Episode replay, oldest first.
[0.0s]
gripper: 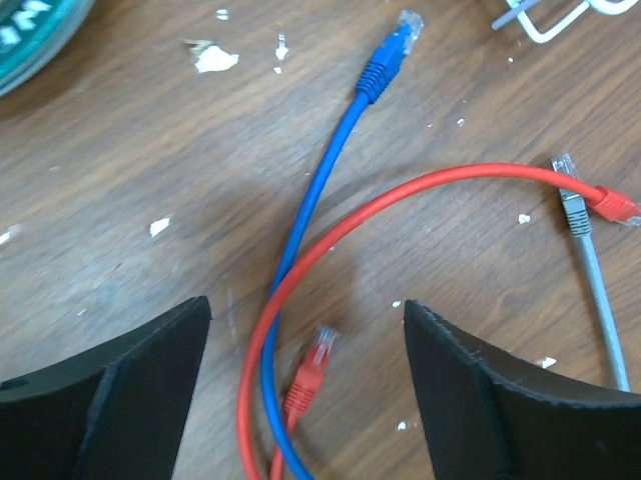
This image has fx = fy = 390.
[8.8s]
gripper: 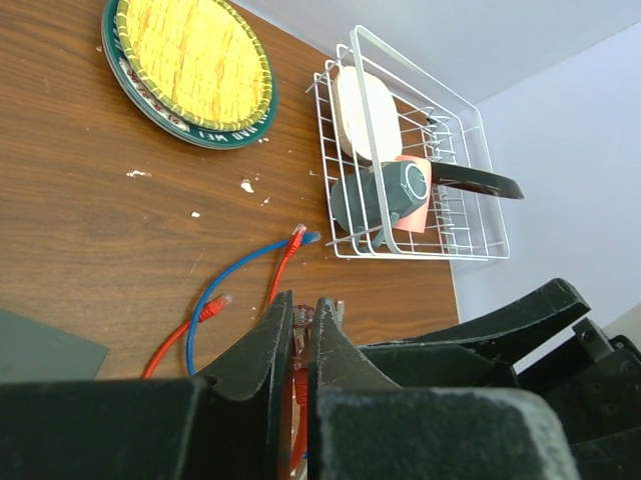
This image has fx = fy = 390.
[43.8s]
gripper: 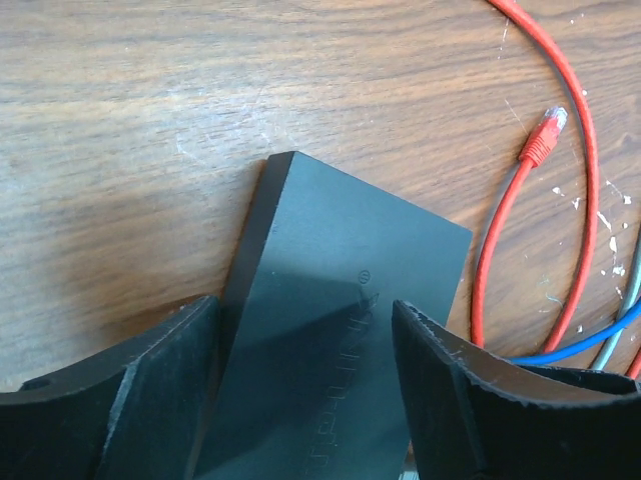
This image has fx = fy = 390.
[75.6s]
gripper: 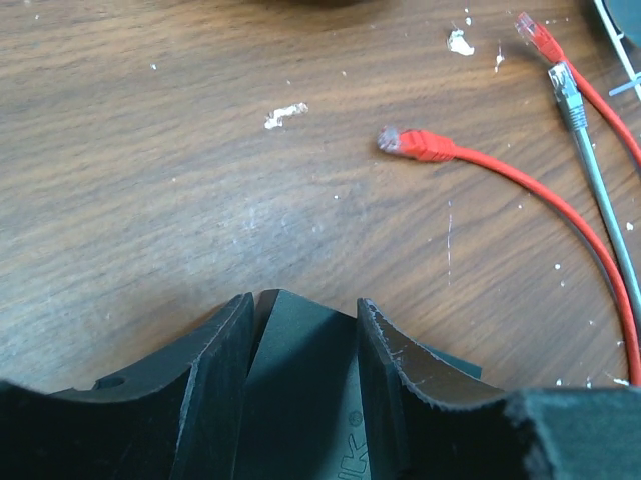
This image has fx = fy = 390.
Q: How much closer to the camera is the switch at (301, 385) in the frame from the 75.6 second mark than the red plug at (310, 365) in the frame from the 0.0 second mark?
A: 0.056 meters
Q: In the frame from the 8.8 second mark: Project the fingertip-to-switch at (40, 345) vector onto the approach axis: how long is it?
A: 0.052 meters
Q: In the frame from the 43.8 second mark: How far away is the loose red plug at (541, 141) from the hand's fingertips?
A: 0.173 meters
